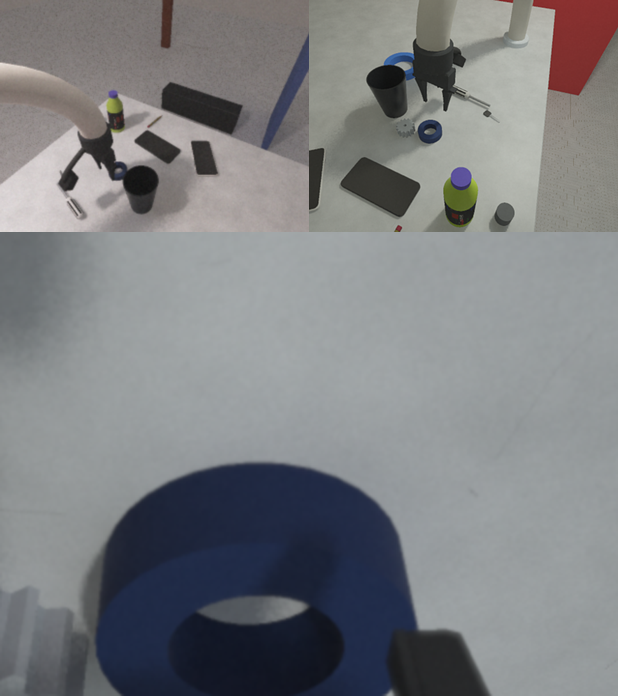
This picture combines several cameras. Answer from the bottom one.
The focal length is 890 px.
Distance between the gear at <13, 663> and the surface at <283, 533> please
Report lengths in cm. 5.8 centimetres
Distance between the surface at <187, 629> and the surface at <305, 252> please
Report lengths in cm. 8.0 centimetres
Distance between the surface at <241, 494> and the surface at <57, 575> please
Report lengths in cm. 4.6 centimetres
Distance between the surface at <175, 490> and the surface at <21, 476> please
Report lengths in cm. 2.7 centimetres
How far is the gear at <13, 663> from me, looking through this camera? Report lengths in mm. 157 millimetres
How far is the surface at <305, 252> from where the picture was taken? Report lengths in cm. 12.9 centimetres
